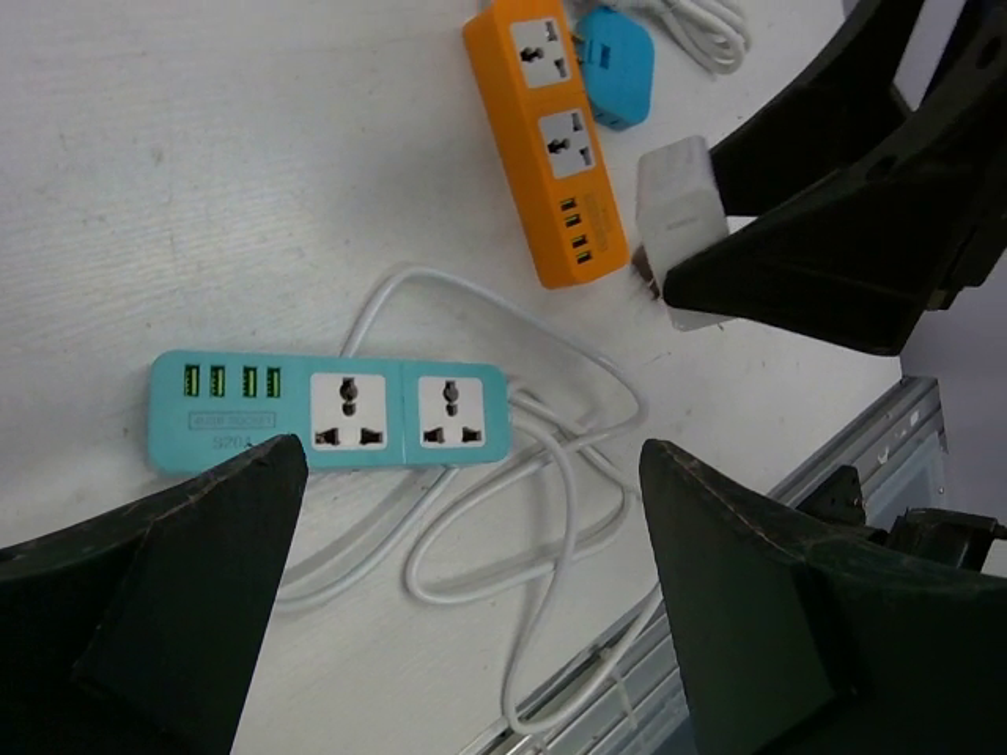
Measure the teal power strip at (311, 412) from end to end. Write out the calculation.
Real span ≈ 15.8 cm
Opposite edges: (150, 412), (509, 412)
Span in pixels = 509 - 150 = 359 px
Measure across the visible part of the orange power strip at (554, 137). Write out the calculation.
Real span ≈ 5.7 cm
Opposite edges: (500, 153), (594, 126)
Span in pixels = sqrt((594 - 500)^2 + (153 - 126)^2) = 98 px
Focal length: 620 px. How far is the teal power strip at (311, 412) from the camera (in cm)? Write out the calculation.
Distance = focal length * real span / span in pixels = 620 * 15.8 / 359 = 27.3 cm
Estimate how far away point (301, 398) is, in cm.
26.3
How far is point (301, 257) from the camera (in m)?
0.298
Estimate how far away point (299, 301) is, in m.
0.299
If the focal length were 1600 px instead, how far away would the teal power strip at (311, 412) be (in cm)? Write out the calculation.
Distance = focal length * real span / span in pixels = 1600 * 15.8 / 359 = 70.4 cm
